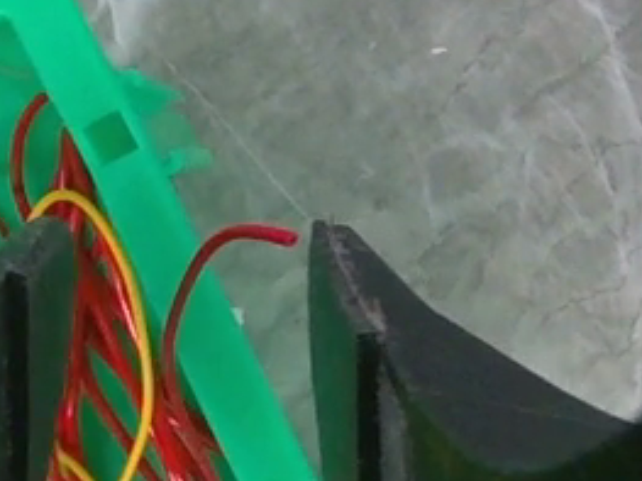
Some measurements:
(1) How far does the point at (228, 374) lie from the point of view of this shot in millimeters? Answer in a sentence.
Solution: The camera depth at the point at (228, 374) is 164 millimeters.
(2) Depth reading at the point at (342, 120) in millimeters? Answer in a sentence.
Solution: The point at (342, 120) has a depth from the camera of 238 millimeters.
(3) The point at (548, 335) nearer to the lens than the point at (57, 235)? Return a boolean.
Solution: False
(4) Please compute the straight-line distance between the point at (591, 177) and the point at (560, 145). [millimeters] Answer in a sentence.
Solution: The Euclidean distance from the point at (591, 177) to the point at (560, 145) measures 10 millimeters.
(5) How far into the scene is the point at (560, 145), counting from the camera in millimeters? Answer in a sentence.
Solution: The point at (560, 145) has a depth from the camera of 238 millimeters.
(6) Distance of the point at (401, 416) from the lens in millimeters? Answer in a sentence.
Solution: The camera sees the point at (401, 416) at a depth of 80 millimeters.
